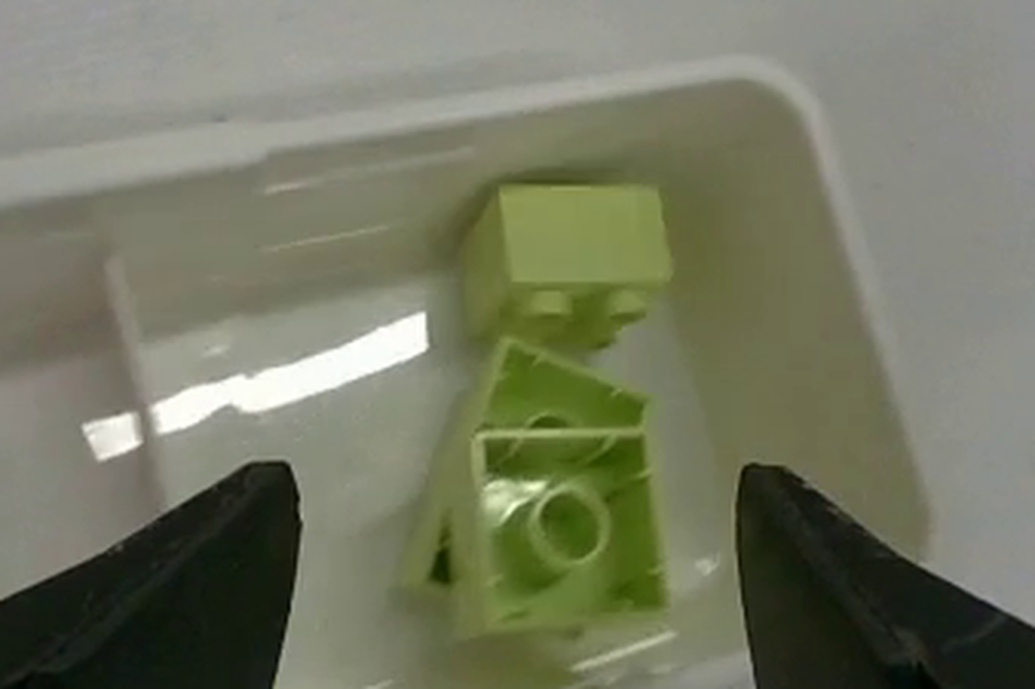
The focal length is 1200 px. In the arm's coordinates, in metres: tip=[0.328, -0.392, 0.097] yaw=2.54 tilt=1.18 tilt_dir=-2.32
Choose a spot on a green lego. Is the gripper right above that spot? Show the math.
Green lego: pixel (568, 264)
Spot straight below the gripper: (443, 537)
Offset right in the image ≈ 0.022 m
Offset up in the image ≈ 0.049 m
Image right, in the arm's axes = (cos(yaw), sin(yaw)) = (cos(2.54), sin(2.54)) = (-0.824, 0.566)
Image up, in the arm's axes = (-sin(yaw), cos(yaw)) = (-0.566, -0.824)
Move = offset right × image right + offset up × image up = 0.022 × (-0.824, 0.566) + 0.049 × (-0.566, -0.824) = (-0.046, -0.028) m
New position = tip + move = (0.328, -0.392) + (-0.046, -0.028) = (0.282, -0.420) m
Distance to move = √((-0.046)² + (-0.028)²) = 0.054 m
Lined up (within 0.02 m)? 0.054 ≥ 0.02, so no
